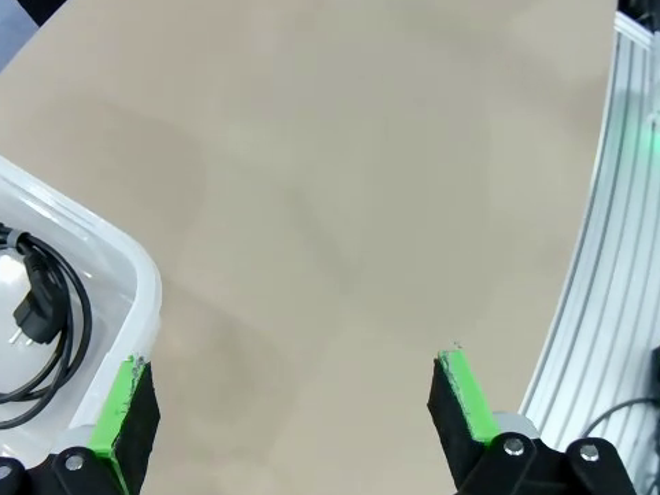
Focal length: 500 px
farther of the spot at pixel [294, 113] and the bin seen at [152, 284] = The spot at pixel [294, 113]
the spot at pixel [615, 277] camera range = 23.0 inches
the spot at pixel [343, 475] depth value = 13.5 inches
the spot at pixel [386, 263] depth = 15.7 inches
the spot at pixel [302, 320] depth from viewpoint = 14.9 inches
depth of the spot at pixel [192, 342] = 14.3 inches
